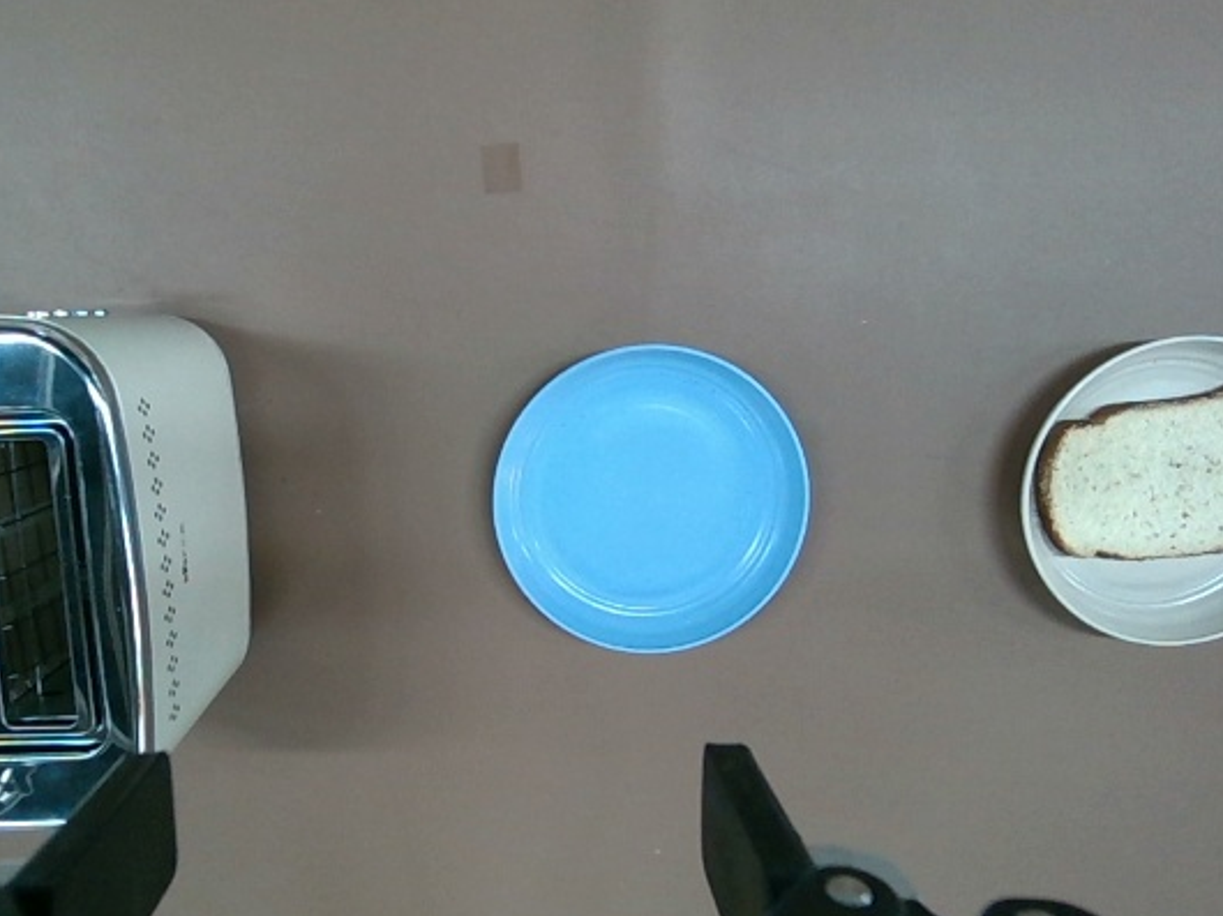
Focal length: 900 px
Question: The plate at (649, 476) from the toaster at (74, 430), distance? Round it.
Answer: 0.34 meters

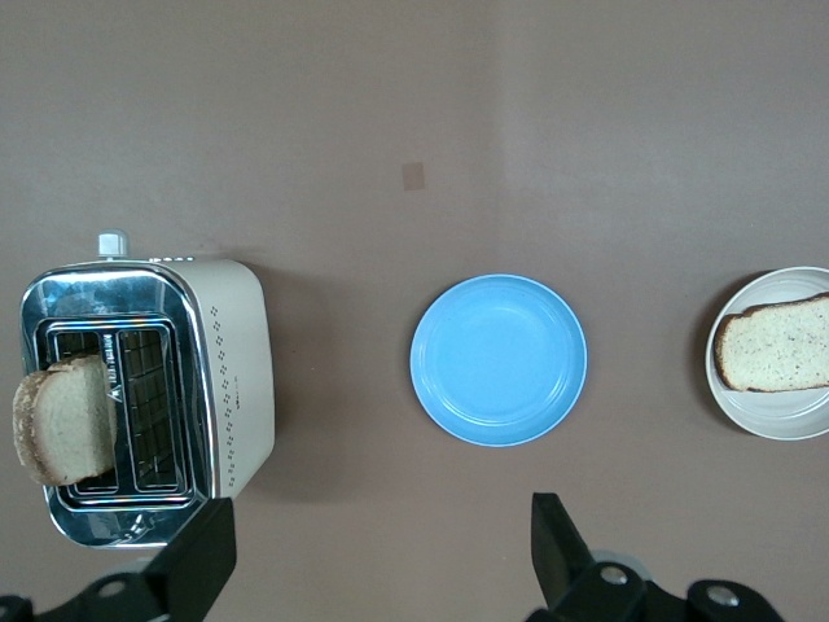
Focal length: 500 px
Question: The slice at (772, 346) from the toaster at (174, 324), distance? Round it.
Answer: 0.62 meters

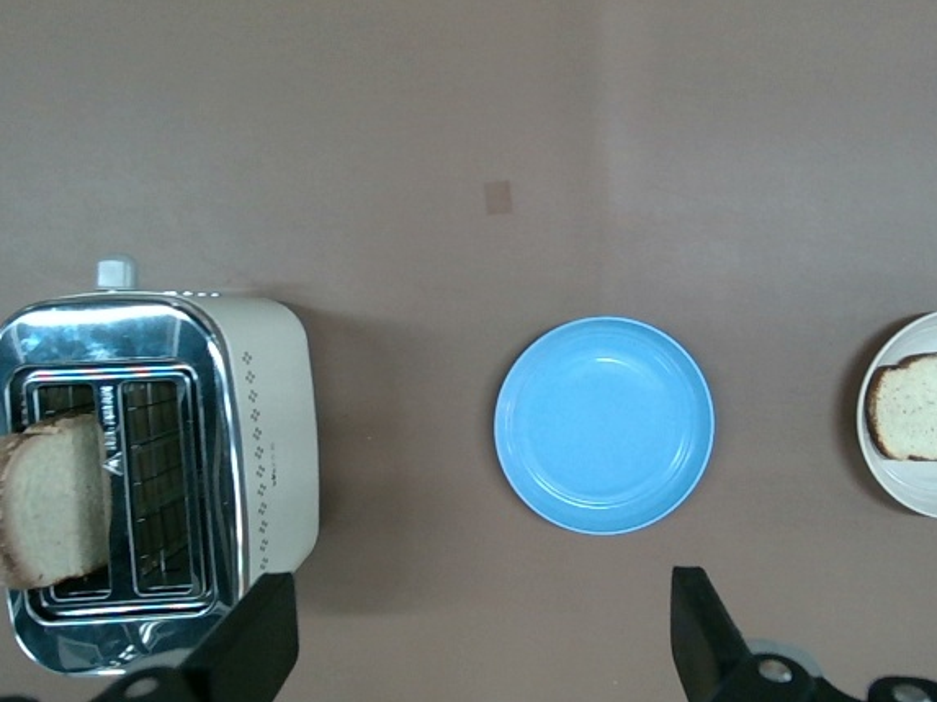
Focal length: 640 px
Question: The bottom bread slice at (936, 406) from the plate at (605, 423), distance? Round it.
Answer: 0.31 meters

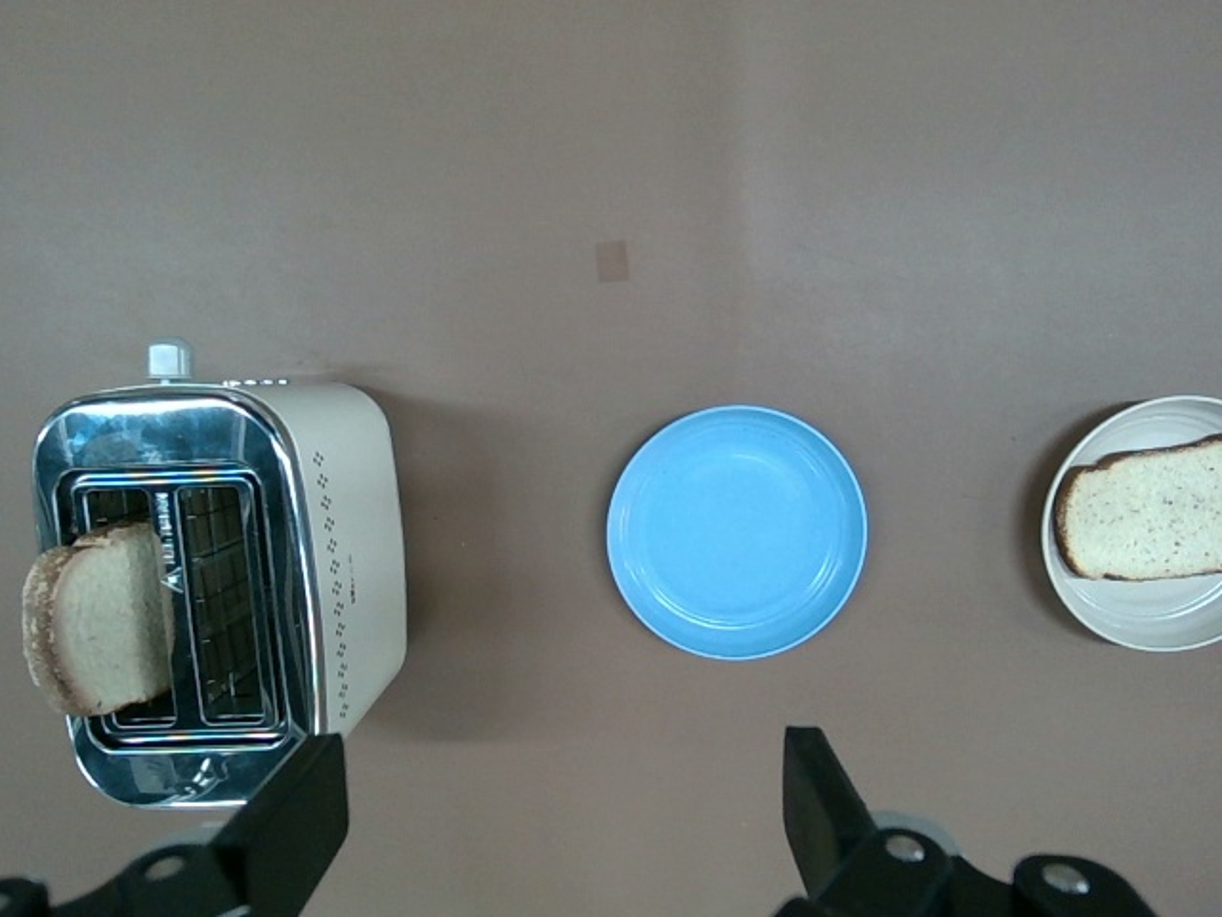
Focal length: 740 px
Question: The toaster at (260, 478) from the bread slice at (96, 600), distance? Round it.
Answer: 0.11 meters

